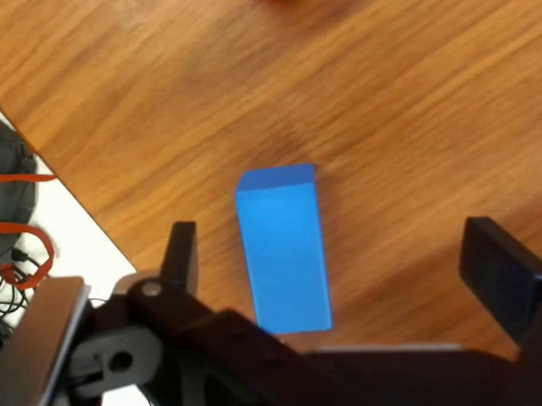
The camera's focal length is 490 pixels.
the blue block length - 6.4 centimetres.
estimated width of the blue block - 2.9 centimetres.
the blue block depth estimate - 17.9 centimetres.
